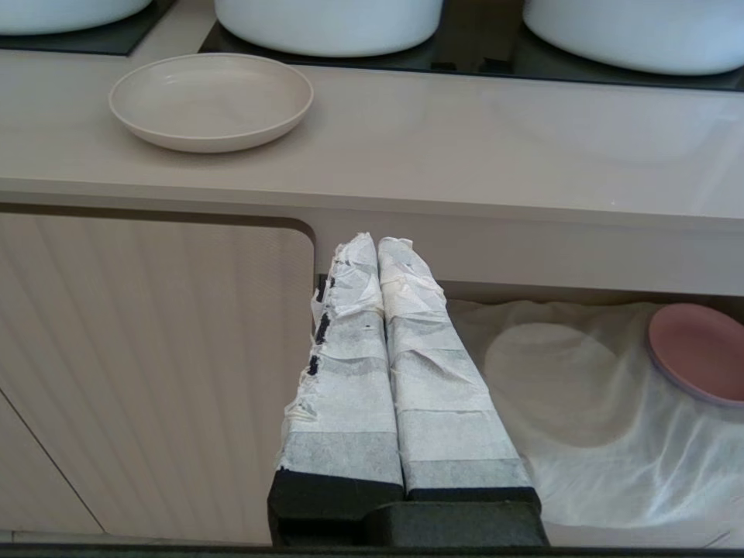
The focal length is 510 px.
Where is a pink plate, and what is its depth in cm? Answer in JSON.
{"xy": [714, 357], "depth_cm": 84.6}
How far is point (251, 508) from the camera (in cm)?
88.5
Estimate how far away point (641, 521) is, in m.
0.81
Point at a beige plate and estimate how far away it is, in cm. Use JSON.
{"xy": [204, 103], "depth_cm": 52.8}
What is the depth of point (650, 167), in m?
0.49
